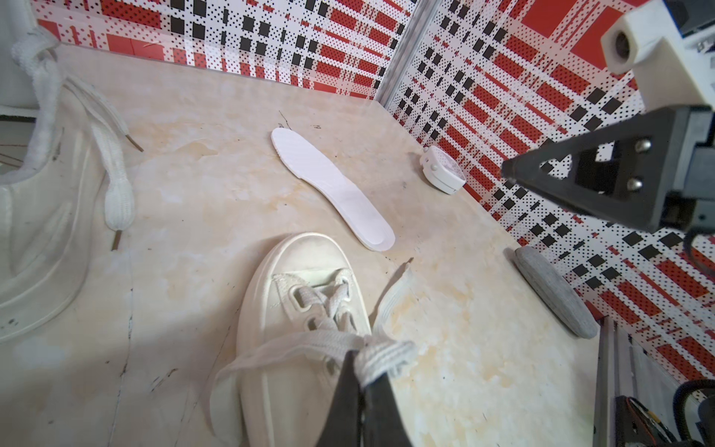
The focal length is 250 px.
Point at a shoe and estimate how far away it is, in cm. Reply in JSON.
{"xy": [304, 322], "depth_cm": 16.9}
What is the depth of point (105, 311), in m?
0.17
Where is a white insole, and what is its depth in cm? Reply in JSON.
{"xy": [306, 162], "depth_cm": 37.5}
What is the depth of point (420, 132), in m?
0.72
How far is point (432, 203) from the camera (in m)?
0.48
